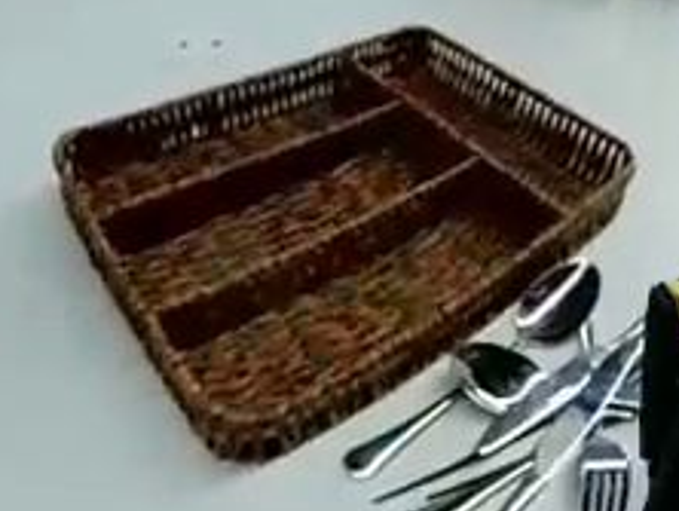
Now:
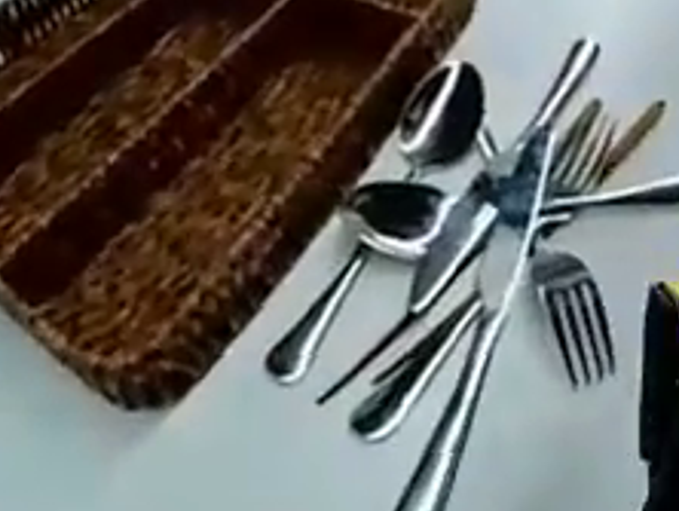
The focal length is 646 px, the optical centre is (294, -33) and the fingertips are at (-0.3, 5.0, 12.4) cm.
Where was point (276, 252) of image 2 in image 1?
[390, 374]
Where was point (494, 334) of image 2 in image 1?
[534, 491]
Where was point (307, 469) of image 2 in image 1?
out of view
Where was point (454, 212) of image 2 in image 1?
[539, 386]
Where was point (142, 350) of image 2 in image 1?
[259, 415]
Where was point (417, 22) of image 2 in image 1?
[565, 220]
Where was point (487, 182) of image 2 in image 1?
[576, 368]
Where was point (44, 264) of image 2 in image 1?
[192, 321]
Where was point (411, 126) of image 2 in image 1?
[530, 304]
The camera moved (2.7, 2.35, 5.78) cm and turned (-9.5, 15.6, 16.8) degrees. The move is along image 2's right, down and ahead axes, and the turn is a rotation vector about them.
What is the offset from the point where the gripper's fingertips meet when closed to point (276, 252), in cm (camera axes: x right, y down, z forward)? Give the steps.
Same point in image 1: (390, 374)
Lens distortion: too large to triangulate
Estimated depth ≈ 26.9 cm
Right of the camera ≈ -0.8 cm
Down from the camera ≈ 12.7 cm
Offset = (right, down, depth) − fingertips = (-0.8, 12.7, 26.9) − (-0.3, 5.0, 12.4) = (-0.5, 7.7, 14.5) cm
If I closed now, would that point be between the fingertips? no
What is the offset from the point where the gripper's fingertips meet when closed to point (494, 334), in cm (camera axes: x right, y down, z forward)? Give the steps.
Same point in image 1: (534, 491)
Lens distortion: too large to triangulate
Estimated depth ≈ 24.1 cm
Right of the camera ≈ 8.8 cm
Down from the camera ≈ 16.1 cm
Offset = (right, down, depth) − fingertips = (8.8, 16.1, 24.1) − (-0.3, 5.0, 12.4) = (9.1, 11.1, 11.7) cm
If I closed now, would that point be between the fingertips? no
